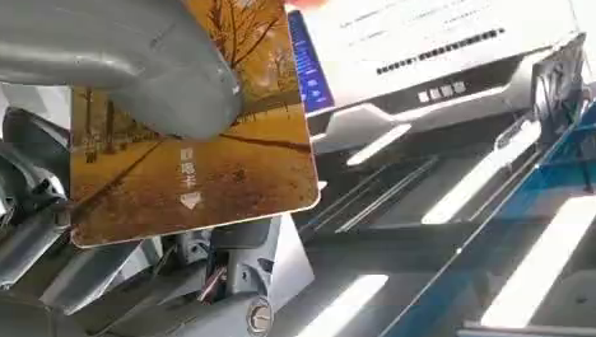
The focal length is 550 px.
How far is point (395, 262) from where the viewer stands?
3801 millimetres

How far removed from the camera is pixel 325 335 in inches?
116.80

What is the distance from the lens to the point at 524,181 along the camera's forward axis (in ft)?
12.279

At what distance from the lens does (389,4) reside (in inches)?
255.22

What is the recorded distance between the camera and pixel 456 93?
6.405 metres

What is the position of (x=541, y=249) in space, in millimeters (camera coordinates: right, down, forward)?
(1225, 418, 2951)

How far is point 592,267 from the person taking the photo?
121.59 inches

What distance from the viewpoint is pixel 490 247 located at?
10.851 feet

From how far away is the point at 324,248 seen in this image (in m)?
4.376

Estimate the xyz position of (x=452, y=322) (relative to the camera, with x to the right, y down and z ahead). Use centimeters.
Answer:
(75.7, 76.8, 281.8)

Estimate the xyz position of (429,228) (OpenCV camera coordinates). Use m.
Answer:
(0.895, 0.418, 3.941)

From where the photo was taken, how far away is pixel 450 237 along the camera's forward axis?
3.763 m
